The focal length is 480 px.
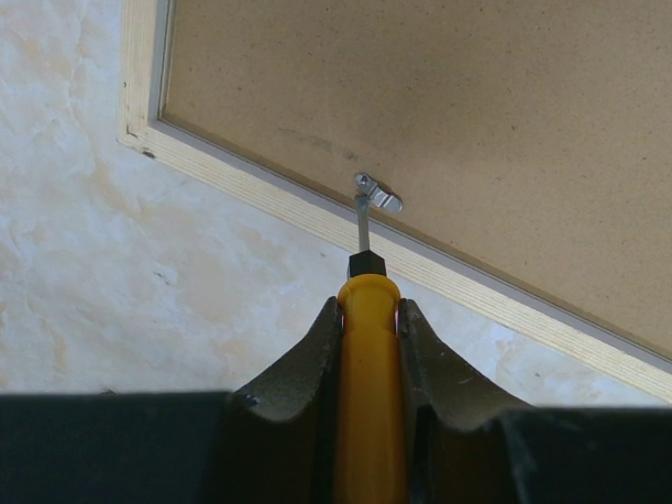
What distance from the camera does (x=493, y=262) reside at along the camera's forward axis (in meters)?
0.198

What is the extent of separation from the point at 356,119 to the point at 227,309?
147mm

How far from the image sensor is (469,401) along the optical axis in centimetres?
7.3

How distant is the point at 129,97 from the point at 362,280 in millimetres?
155

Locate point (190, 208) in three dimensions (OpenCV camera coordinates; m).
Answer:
(-0.073, -0.022, 0.249)

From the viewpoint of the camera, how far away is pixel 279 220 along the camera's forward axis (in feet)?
0.768

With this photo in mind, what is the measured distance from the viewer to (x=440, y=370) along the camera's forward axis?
8.8cm

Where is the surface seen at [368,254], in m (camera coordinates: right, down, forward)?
(0.011, 0.001, 0.154)

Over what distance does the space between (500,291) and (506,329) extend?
0.101 feet

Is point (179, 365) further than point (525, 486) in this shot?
Yes

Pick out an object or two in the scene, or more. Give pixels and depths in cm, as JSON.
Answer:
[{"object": "yellow-handled screwdriver", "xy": [371, 415], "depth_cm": 9.8}, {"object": "metal clip", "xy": [377, 190], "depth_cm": 19.8}]

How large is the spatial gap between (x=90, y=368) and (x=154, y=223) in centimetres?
16.5

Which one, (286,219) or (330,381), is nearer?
(330,381)

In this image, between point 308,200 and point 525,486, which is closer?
point 525,486

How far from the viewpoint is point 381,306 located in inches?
5.01

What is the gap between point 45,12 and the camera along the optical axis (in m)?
0.216

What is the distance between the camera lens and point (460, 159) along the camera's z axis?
0.179 metres

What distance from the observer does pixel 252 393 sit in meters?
0.079
